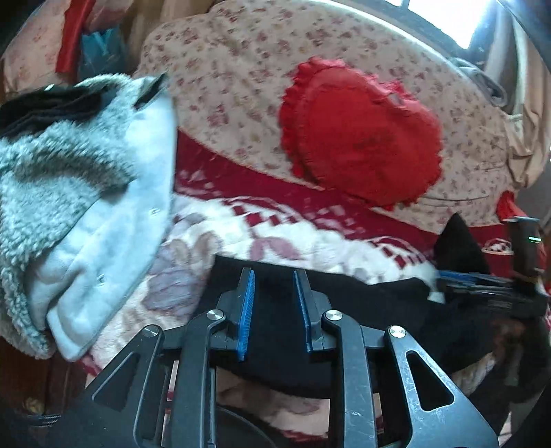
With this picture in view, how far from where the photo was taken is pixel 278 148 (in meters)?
0.51

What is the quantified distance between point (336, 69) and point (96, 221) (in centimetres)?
49.5

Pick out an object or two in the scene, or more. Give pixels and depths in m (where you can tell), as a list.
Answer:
- red heart cushion [362,134]: 0.380 m
- red-and-white blanket [310,238]: 0.309 m
- grey fleece jacket [79,207]

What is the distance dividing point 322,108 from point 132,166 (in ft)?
1.17

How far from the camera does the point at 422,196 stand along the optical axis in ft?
1.71

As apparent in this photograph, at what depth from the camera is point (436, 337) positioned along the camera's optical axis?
0.619ft

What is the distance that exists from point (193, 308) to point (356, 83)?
0.48m

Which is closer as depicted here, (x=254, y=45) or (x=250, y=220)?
(x=250, y=220)

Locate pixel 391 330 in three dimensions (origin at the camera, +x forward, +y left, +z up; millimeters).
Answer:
(63, -44, -39)

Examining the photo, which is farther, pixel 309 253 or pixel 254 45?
pixel 254 45

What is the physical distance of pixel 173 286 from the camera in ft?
0.73

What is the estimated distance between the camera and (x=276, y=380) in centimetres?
15.3

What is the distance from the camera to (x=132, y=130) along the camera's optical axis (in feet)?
0.86

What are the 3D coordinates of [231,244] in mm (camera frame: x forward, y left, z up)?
(277, 54, -24)

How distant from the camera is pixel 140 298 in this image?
0.20 meters

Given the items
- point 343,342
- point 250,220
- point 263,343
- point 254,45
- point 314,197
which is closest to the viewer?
point 343,342

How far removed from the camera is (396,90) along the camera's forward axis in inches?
13.47

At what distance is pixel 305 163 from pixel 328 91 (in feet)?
0.57
